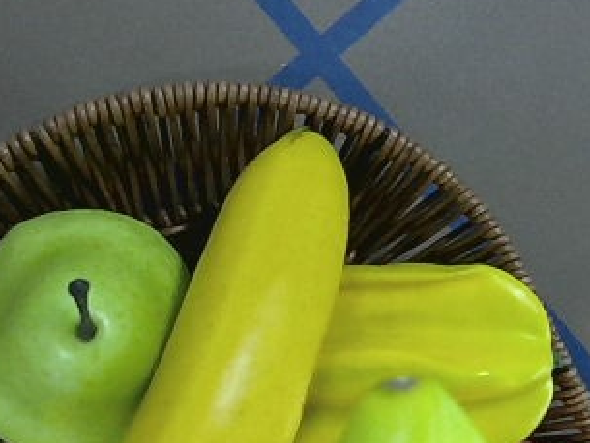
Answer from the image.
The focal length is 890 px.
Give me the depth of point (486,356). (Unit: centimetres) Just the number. 25.6
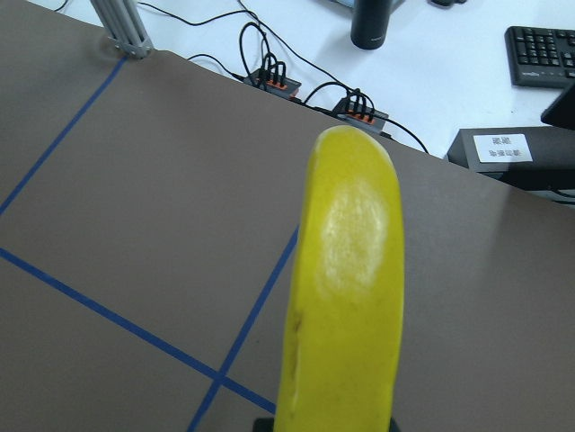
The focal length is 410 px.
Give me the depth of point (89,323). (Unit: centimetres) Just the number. 52.0
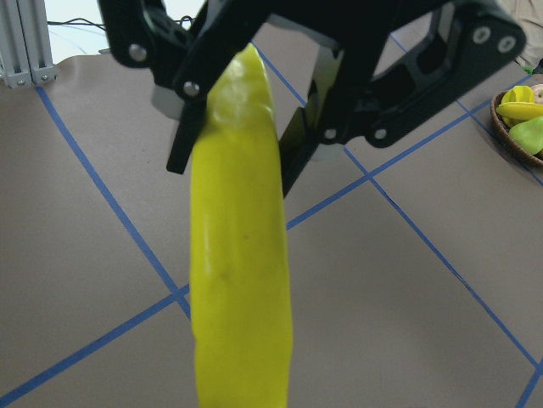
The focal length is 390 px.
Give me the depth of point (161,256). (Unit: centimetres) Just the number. 49.5
